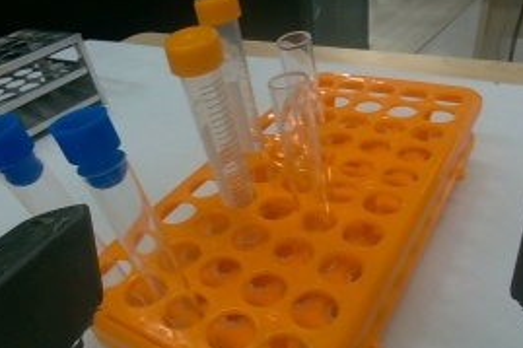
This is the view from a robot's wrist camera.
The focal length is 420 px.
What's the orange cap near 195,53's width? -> My estimate is 0.8 inches.
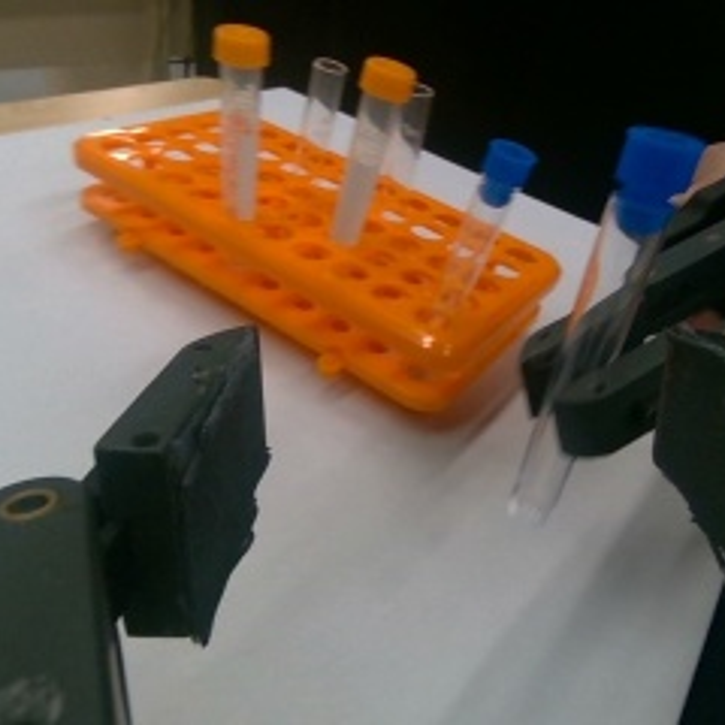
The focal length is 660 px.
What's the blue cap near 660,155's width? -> My estimate is 0.5 inches.
